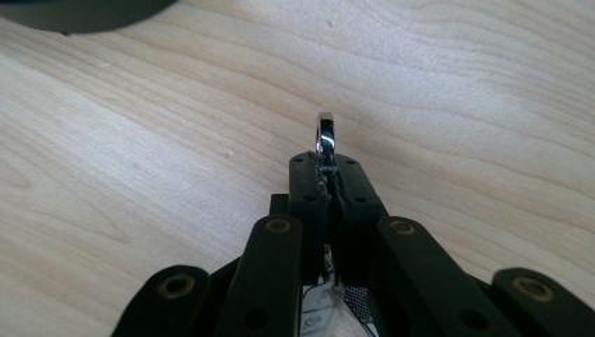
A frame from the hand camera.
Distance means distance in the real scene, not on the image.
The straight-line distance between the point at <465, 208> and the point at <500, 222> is 1.7 centimeters.
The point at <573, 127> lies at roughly 13.0 centimeters from the camera.
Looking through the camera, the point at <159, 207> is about 13.5 centimeters away.
